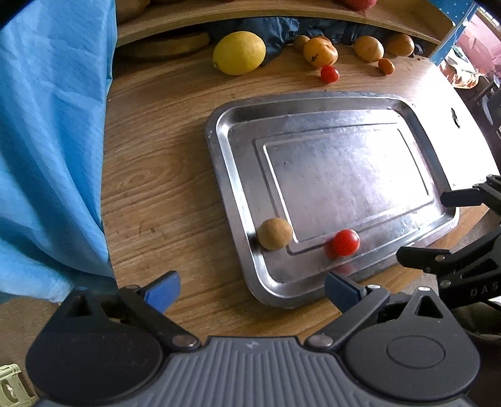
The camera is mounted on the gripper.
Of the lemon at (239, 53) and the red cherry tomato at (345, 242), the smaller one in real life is the red cherry tomato.
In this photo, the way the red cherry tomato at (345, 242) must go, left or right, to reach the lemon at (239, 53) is left.
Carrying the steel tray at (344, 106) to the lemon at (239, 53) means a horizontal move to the left in the frame.
